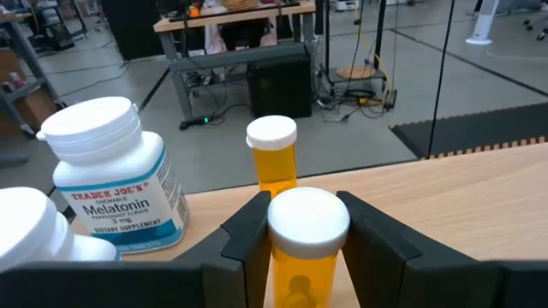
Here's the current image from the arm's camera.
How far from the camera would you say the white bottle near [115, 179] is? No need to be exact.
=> ~13 centimeters
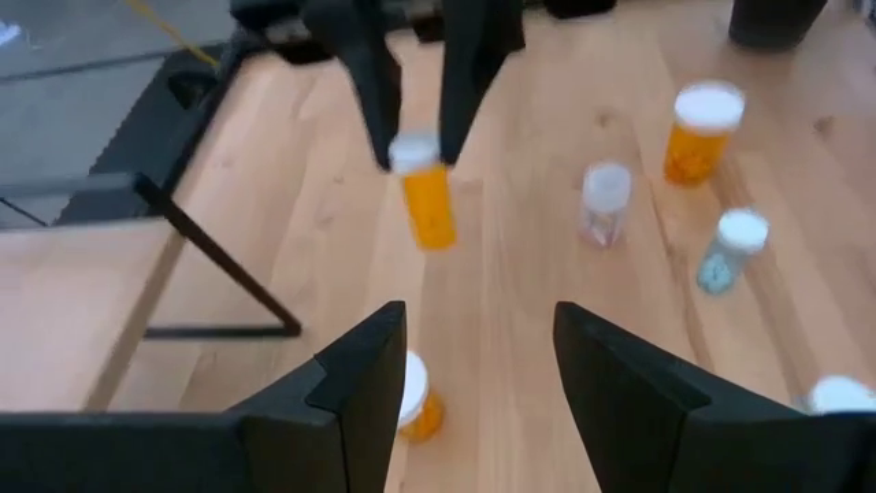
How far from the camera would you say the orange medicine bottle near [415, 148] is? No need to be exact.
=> ~19 centimeters
